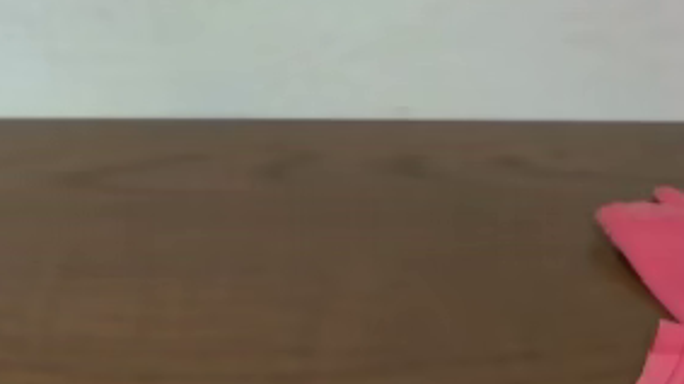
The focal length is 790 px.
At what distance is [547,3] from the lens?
58.9 centimetres

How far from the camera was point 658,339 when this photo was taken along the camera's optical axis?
38.0cm

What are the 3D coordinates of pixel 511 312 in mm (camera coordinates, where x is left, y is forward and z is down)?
(-84, 409, 62)

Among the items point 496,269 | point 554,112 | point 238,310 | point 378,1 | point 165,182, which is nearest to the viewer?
point 238,310

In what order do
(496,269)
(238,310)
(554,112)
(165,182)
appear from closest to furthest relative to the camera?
1. (238,310)
2. (496,269)
3. (165,182)
4. (554,112)

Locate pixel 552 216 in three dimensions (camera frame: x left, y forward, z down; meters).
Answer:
(-0.127, 0.500, 0.016)

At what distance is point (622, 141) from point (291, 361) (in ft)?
1.15

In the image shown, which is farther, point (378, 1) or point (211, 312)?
point (378, 1)

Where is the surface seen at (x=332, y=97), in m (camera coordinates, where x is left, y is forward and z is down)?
(0.009, 0.611, -0.072)

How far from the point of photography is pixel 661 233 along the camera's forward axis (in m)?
0.47

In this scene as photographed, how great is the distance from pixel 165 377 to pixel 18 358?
7.2 centimetres

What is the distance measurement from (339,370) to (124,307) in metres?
0.12

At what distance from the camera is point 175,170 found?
1.729 ft

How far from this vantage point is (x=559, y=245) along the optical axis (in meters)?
0.47

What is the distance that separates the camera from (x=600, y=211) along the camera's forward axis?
494 mm

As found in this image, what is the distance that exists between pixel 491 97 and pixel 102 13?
29.9 centimetres

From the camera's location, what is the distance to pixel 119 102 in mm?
600

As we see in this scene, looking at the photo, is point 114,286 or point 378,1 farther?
point 378,1

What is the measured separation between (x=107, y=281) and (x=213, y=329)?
7.2 cm

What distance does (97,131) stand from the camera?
57.6 cm

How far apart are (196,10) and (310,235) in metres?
0.21

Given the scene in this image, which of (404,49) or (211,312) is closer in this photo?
(211,312)

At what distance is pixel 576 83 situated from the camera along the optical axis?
0.62 m
